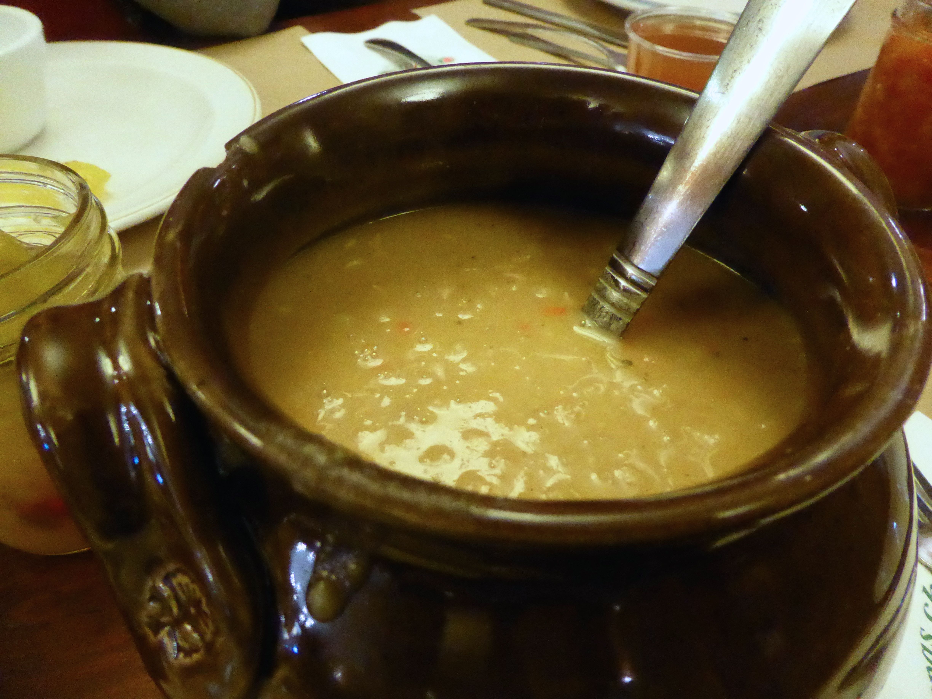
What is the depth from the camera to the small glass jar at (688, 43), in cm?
39.5
